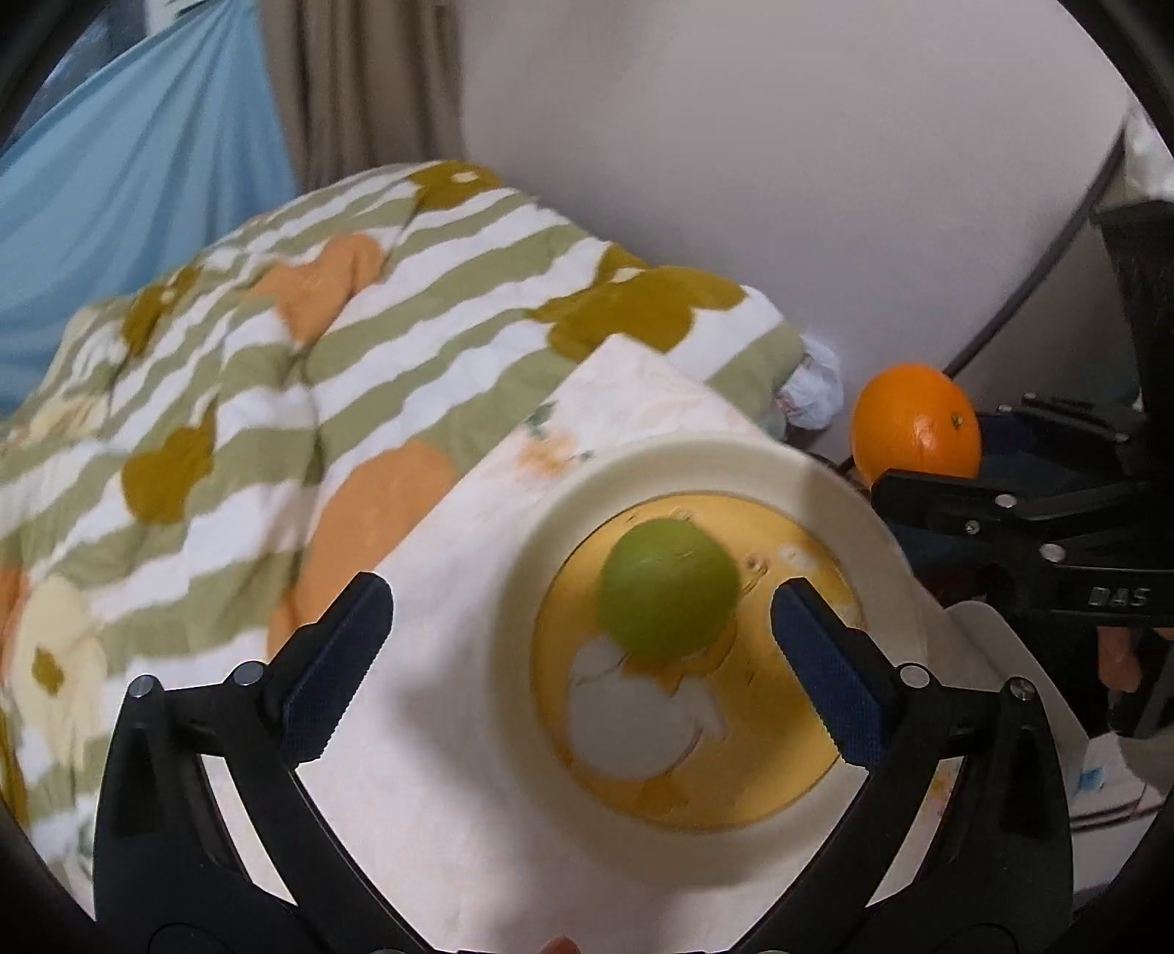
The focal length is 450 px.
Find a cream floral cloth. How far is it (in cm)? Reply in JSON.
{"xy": [456, 734], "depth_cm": 15.7}
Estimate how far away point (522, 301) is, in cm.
56.5
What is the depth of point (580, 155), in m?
0.760
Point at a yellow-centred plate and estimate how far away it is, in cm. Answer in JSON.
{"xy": [558, 771], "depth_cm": 14.0}
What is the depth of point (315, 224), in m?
0.675
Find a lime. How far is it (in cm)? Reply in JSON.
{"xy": [666, 588], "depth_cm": 15.1}
